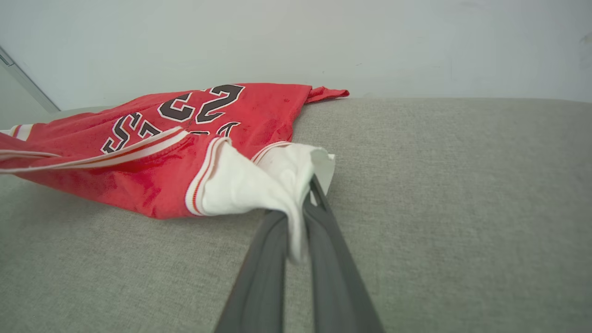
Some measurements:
Q1. Out of pixel (218, 234) and pixel (496, 48), which one is the farther away?
A1. Pixel (496, 48)

Q2. Out of pixel (65, 60) and pixel (484, 71), which one is the farther away?
A2. Pixel (65, 60)

Q3. Out of pixel (80, 214) and pixel (236, 249), which one is the farther away?
A3. Pixel (80, 214)

Q4. Let me know whether pixel (397, 208) is farther from the camera than 80 millimetres. (yes/no)
A4. Yes

